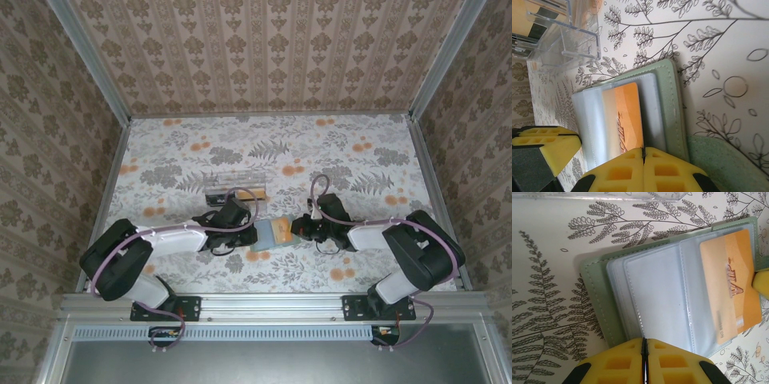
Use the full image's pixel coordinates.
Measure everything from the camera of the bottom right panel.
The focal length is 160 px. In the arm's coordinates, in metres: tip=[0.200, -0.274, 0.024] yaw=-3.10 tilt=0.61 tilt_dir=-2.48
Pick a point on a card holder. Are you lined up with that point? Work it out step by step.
Card holder: at (597, 296)
Spot straight below the gripper: (636, 338)
Offset right in the picture ≈ -0.025 m
Offset up in the picture ≈ 0.031 m
Picture right, in the arm's axes = (cos(yaw), sin(yaw)) = (cos(-3.10), sin(-3.10)) = (-0.999, -0.042)
Picture up, in the arm's axes = (-sin(yaw), cos(yaw)) = (0.042, -0.999)
Move = offset right × picture right + offset up × picture up = -0.025 × (-0.999, -0.042) + 0.031 × (0.042, -0.999) = (0.026, -0.030) m
Goal = tip + move = (0.200, -0.274) + (0.026, -0.030) = (0.226, -0.304) m
Length of the move = √(0.026² + (-0.030)²) = 0.040 m
Lined up (within 0.02 m)? 0.040 ≥ 0.02, so no
